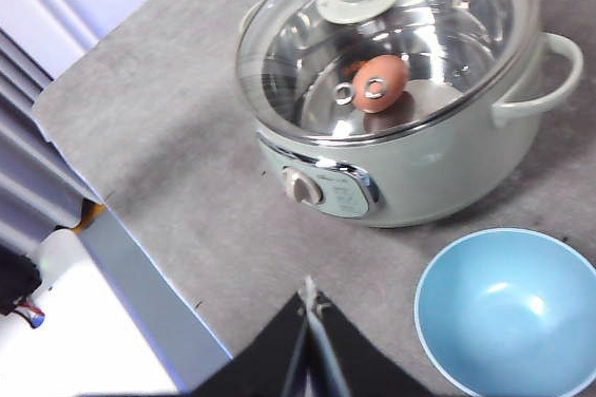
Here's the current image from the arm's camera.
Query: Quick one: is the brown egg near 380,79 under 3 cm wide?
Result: No.
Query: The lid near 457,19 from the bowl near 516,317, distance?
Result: 25.7 cm.
